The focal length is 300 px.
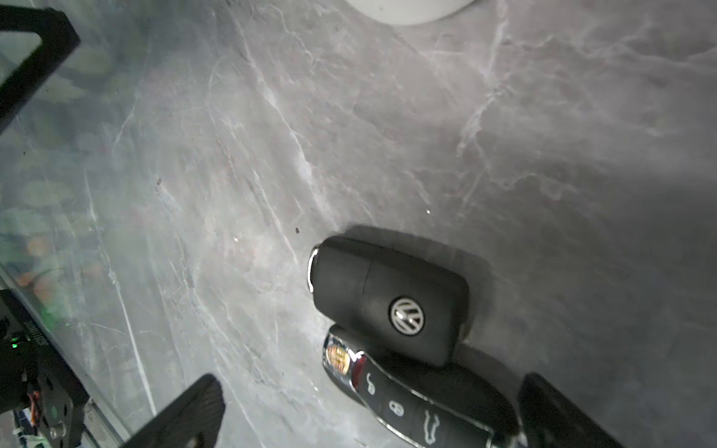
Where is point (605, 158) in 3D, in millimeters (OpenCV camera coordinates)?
(76, -19, 93)

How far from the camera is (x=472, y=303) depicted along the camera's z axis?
4.49 inches

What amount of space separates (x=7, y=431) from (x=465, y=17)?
643mm

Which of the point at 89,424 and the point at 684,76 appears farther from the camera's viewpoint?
the point at 89,424

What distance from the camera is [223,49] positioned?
167mm

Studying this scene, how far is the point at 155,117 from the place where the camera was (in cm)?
20.1

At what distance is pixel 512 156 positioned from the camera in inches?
4.11

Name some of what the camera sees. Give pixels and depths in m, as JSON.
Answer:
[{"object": "badged car key", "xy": [388, 301], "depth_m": 0.111}, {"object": "chrome-trimmed car key", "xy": [421, 413], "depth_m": 0.103}]

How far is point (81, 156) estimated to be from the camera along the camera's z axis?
0.829 feet

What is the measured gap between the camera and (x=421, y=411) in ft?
0.34

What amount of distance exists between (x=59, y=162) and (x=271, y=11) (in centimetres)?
26.2

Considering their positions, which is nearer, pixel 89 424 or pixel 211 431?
pixel 211 431

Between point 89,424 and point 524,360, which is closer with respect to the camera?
point 524,360

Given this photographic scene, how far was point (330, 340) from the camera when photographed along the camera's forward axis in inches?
4.95

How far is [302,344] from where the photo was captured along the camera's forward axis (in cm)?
15.3

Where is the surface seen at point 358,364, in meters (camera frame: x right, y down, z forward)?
(0.000, 0.050, 0.117)

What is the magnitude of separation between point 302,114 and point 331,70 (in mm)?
23

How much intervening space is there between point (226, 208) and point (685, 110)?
19.0cm
